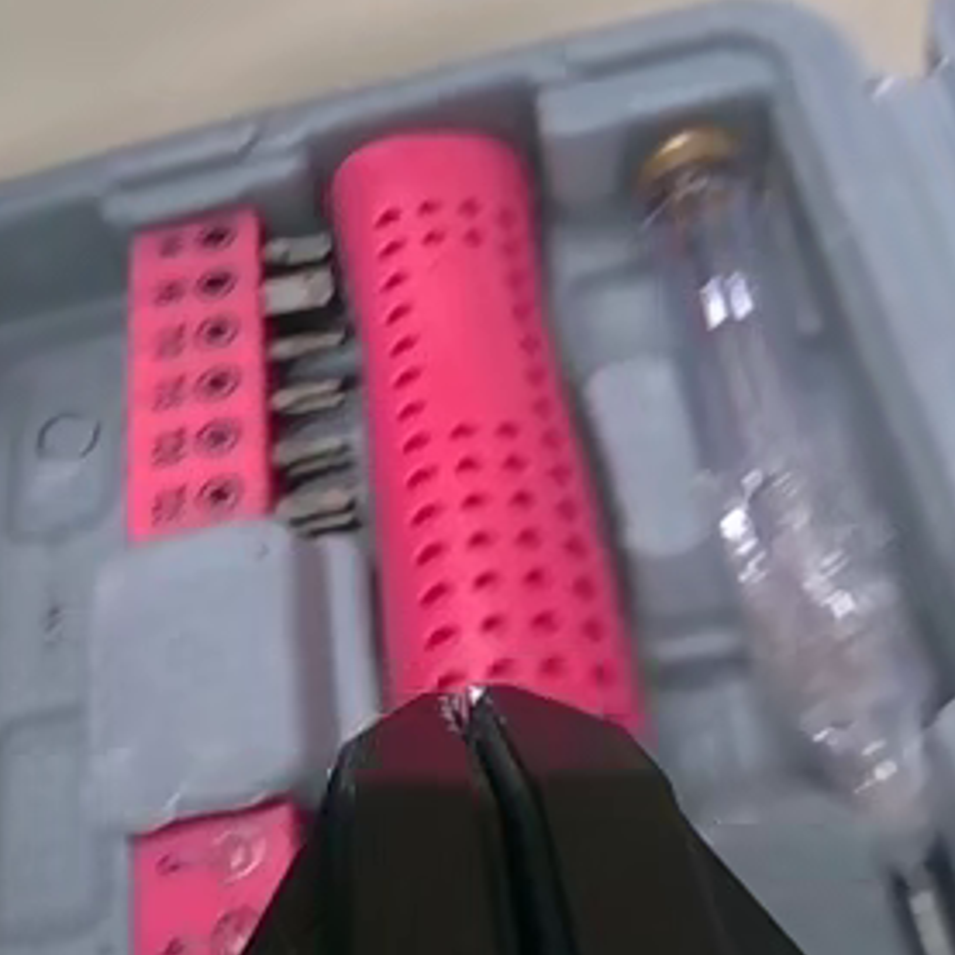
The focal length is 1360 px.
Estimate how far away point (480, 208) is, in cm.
15.2
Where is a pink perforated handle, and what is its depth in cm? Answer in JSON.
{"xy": [501, 587], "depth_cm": 12.5}
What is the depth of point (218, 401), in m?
0.15
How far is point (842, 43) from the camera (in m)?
0.15
